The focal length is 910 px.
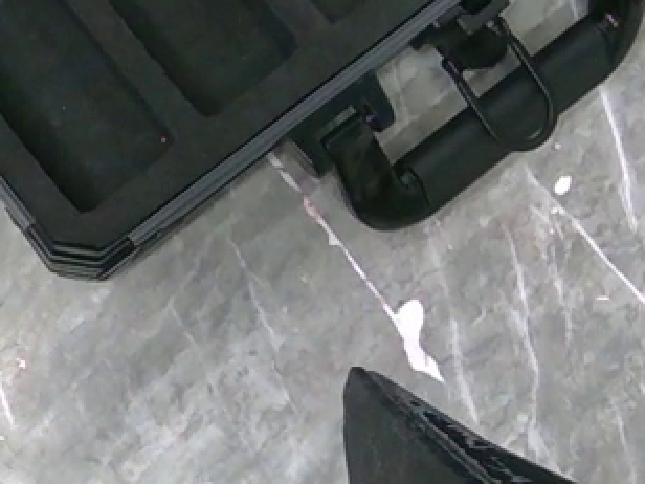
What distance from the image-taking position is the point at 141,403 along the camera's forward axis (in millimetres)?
337

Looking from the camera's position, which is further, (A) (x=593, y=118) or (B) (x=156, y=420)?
(A) (x=593, y=118)

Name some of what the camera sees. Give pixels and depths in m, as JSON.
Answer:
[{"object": "handle", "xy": [493, 118], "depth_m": 0.350}]

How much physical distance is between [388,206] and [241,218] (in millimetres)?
55

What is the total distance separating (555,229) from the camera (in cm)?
37.6

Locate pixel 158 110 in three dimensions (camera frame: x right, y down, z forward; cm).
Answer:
(-5.4, -4.3, 29.5)

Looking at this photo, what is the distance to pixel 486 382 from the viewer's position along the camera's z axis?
365mm

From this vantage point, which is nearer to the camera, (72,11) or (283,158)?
(72,11)

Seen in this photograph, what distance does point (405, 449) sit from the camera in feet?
0.381

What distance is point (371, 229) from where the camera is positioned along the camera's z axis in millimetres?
361

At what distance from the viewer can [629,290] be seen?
380 mm

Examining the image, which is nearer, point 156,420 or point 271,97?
point 271,97

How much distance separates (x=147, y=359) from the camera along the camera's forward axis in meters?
0.339

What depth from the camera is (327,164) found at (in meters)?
0.316

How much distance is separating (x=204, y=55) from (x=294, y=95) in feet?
0.131

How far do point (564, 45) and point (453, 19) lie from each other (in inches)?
2.36

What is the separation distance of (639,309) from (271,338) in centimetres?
14.4

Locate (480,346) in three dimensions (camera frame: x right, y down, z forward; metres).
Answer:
(0.059, 0.041, 0.366)
